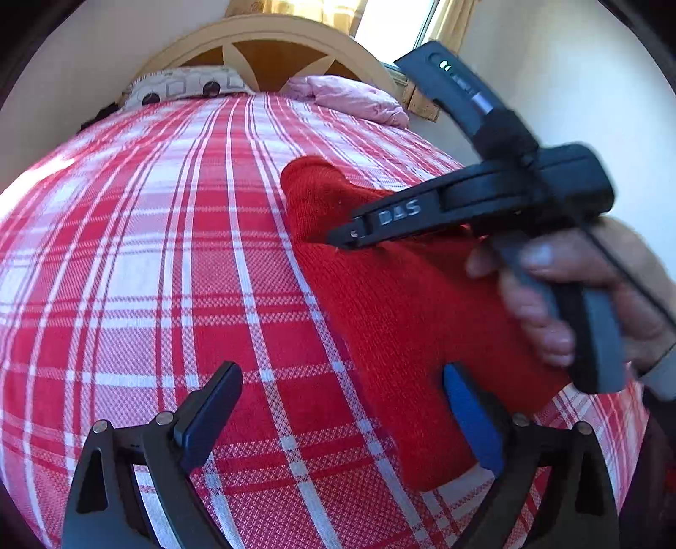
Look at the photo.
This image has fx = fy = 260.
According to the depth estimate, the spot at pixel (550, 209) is 0.07 m from the camera.
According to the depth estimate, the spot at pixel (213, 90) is 0.76 m from the camera.
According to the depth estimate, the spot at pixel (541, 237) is 0.08 m from the camera.
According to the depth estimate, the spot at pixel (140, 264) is 0.15 m from the camera.
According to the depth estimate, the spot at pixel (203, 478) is 0.08 m from the camera.
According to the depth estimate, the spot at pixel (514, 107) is 1.22 m from the camera.
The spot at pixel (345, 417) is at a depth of 0.13 m.
